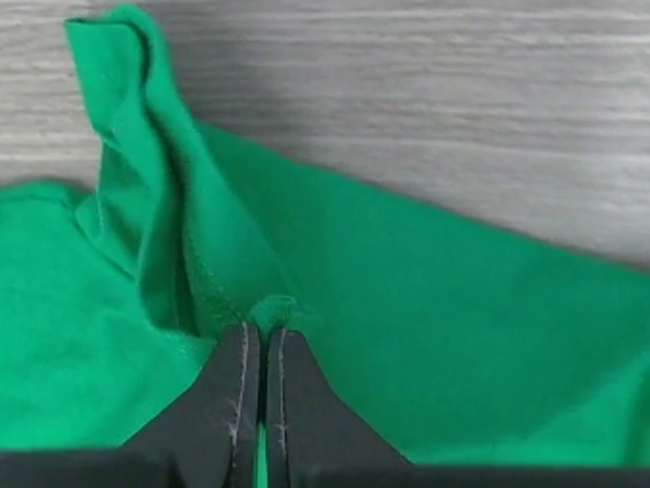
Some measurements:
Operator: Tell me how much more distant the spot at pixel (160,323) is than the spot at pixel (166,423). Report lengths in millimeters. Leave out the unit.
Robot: 129
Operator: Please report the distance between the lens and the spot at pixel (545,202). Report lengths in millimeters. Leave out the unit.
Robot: 226
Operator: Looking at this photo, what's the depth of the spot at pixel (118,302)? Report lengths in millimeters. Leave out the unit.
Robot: 243
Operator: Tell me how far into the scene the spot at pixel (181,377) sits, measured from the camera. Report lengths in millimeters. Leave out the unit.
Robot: 244
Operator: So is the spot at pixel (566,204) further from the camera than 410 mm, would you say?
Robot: no
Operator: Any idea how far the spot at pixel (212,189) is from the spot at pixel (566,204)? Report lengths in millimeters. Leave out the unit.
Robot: 104
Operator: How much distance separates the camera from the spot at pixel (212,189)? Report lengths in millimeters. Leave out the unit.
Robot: 203
